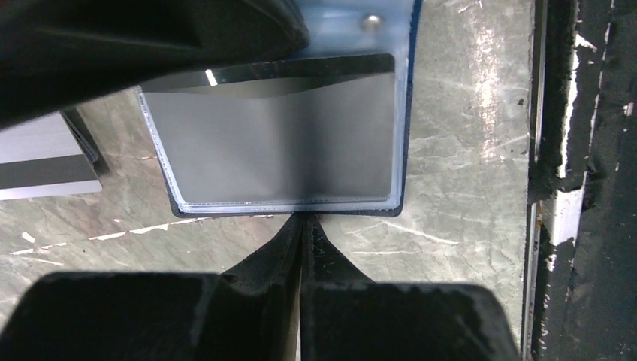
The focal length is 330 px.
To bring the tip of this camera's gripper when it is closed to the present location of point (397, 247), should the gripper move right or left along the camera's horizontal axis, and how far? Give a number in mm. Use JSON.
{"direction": "right", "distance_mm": 45}

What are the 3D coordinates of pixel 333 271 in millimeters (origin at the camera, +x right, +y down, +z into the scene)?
(4, 22, 81)

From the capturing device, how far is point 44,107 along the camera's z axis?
0.224 feet

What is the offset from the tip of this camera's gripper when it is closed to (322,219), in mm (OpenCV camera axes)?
(8, 0, 4)

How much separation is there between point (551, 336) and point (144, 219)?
22.9cm

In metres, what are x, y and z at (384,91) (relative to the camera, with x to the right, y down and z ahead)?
(0.024, -0.032, 0.115)

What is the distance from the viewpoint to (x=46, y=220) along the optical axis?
0.563ft

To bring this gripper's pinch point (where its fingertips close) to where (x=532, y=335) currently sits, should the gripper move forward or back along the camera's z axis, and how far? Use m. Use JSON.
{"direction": "forward", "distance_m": 0.032}

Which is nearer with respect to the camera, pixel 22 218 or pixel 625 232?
pixel 625 232

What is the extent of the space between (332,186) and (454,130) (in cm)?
5.3

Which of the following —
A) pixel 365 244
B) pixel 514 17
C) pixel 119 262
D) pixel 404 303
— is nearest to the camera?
pixel 404 303

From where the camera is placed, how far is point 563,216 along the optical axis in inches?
5.46

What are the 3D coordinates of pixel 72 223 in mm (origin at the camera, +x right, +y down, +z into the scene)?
(-131, 22, 171)

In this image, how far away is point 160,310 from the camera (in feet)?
0.10

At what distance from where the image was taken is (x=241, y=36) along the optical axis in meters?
0.08

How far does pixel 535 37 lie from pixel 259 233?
0.14 meters

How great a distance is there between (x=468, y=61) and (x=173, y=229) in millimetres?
152

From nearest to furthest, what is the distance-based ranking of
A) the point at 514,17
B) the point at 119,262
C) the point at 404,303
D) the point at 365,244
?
the point at 404,303 < the point at 514,17 < the point at 365,244 < the point at 119,262

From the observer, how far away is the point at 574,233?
0.14 m

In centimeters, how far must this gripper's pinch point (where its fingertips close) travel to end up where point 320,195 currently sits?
1.7

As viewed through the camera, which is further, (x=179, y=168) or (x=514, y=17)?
(x=179, y=168)

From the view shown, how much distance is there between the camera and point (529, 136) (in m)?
0.12

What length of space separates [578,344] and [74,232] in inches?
11.23

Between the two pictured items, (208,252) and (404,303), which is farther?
(208,252)

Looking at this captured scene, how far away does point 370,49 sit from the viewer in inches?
4.27

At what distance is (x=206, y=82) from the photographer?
4.54 inches

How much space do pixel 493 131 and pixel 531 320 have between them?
11.9cm
